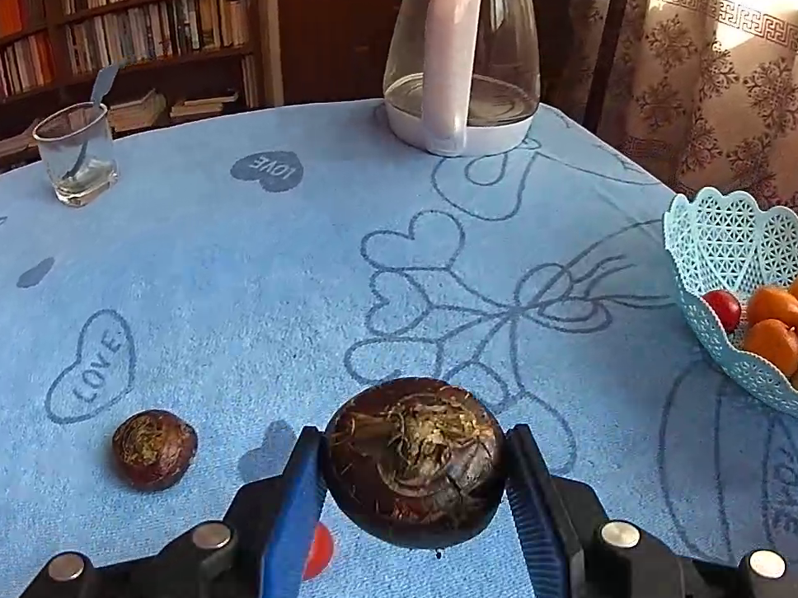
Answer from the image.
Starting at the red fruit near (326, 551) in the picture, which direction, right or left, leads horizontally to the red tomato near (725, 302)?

right

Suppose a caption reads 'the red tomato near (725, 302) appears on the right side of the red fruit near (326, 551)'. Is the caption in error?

no

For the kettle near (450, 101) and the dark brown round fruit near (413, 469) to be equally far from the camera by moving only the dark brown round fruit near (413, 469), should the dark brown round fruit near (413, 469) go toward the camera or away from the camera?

away from the camera

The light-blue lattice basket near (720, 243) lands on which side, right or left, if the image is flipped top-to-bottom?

right

